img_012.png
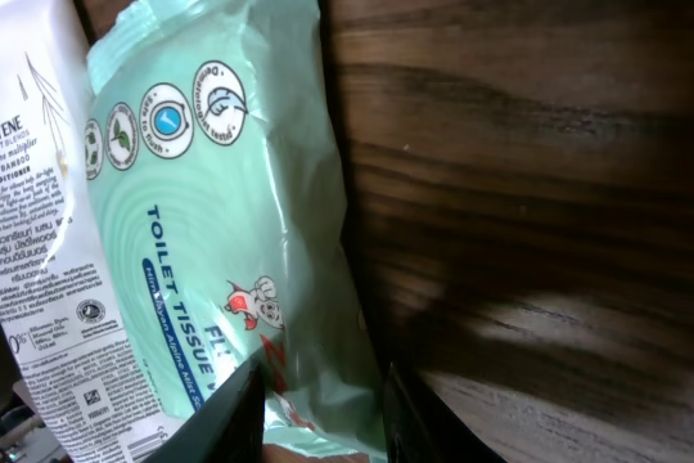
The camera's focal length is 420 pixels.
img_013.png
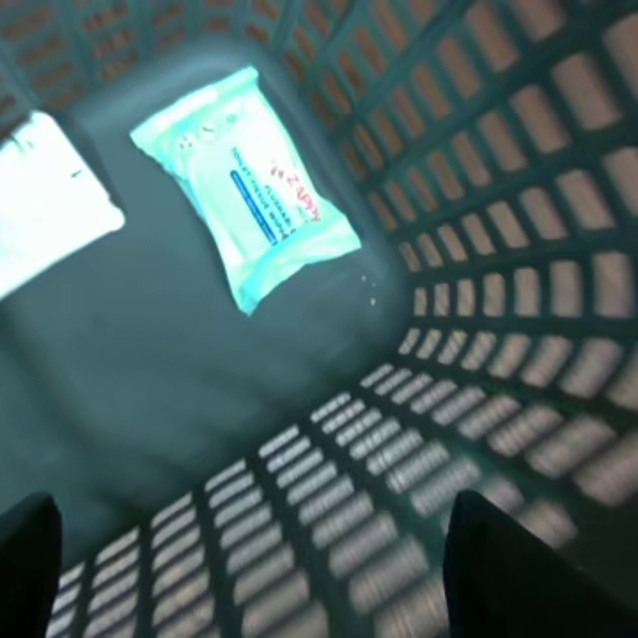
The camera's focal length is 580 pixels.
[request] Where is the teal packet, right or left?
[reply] left
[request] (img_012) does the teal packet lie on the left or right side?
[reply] left
